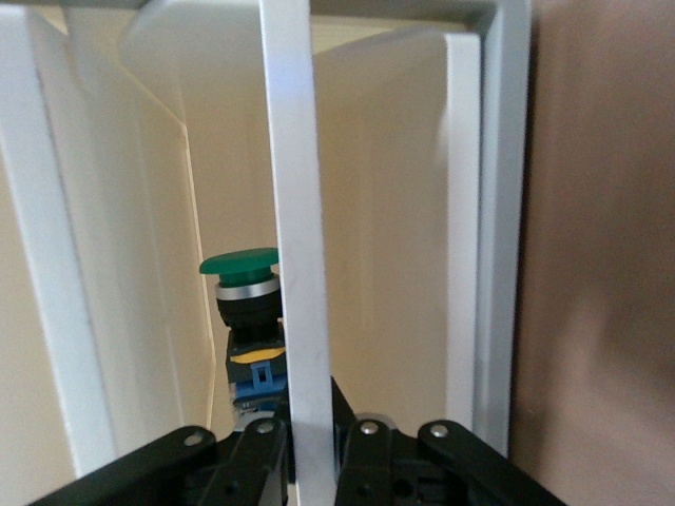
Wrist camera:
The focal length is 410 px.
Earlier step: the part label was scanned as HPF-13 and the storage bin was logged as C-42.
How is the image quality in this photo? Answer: The photo is a little soft and grainy, but the main objects are still clear.
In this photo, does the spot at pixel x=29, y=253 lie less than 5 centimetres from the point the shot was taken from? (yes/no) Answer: No.
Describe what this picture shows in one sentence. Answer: A black gripper reaches toward a green push button with a black and blue body, which is partly hidden behind a pale upright divider in a cream-coloured compartment.
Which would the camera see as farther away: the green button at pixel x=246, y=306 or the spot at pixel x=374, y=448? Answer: The green button at pixel x=246, y=306 is the more distant one.
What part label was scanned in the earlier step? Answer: The part label was scanned as HPF-13.
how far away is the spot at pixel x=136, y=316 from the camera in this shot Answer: 17.2 centimetres.
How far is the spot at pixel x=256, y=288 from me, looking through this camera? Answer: The depth is 18.8 centimetres.
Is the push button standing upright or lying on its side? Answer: It is upright, with its cap at the top.
